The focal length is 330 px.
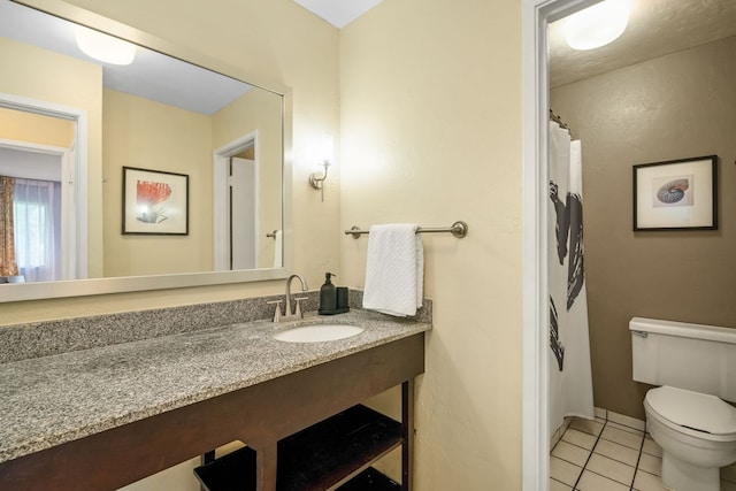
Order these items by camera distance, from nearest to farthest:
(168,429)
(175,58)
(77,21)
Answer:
(168,429)
(77,21)
(175,58)

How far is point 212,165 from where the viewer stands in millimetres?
1423

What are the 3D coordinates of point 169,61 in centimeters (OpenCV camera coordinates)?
(-76, -71, 128)

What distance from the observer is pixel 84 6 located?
3.61ft

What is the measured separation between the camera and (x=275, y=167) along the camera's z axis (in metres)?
1.63

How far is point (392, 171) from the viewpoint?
1603 mm

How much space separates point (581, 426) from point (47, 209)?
3009mm

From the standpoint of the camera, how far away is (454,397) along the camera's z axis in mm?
1377

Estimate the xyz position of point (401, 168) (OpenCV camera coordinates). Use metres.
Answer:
(0.16, -0.36, 1.57)

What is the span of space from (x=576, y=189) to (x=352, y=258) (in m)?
1.46

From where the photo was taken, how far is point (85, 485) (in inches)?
26.4

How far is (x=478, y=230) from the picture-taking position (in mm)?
1304

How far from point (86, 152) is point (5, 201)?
268mm

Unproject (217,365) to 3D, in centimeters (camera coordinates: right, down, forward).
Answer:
(-43, 34, 94)

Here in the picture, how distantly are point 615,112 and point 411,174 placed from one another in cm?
169

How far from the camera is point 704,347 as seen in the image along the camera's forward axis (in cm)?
183

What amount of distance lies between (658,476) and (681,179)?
1.67m

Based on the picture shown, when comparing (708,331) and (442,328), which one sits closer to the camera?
(442,328)

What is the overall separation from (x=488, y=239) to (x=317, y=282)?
2.95 ft

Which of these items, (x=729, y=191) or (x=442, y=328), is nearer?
(x=442, y=328)

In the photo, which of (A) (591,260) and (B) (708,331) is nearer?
(B) (708,331)

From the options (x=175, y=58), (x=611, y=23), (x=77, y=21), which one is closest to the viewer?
(x=77, y=21)

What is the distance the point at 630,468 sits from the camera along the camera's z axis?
71.9 inches
